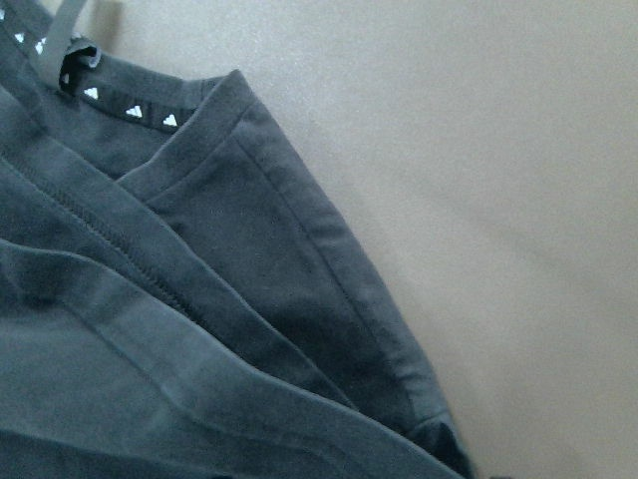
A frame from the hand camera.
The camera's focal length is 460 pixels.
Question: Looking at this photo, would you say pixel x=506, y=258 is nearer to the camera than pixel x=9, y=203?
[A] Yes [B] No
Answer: [A]

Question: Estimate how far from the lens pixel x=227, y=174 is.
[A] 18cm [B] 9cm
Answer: [A]

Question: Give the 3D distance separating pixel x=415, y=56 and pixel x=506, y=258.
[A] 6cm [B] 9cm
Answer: [B]

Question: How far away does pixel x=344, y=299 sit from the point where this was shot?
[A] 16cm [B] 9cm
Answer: [A]

